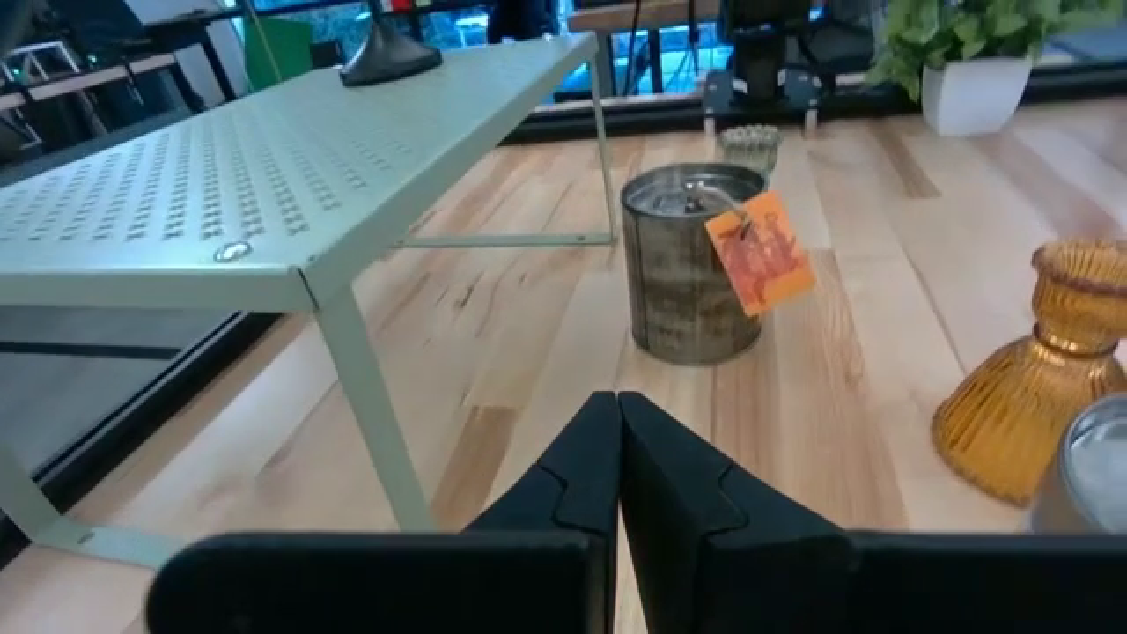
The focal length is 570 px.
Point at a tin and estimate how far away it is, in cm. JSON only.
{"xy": [696, 265], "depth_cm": 28.2}
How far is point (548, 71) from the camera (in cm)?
30.5
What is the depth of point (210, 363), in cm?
38.2
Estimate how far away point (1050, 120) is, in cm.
54.4
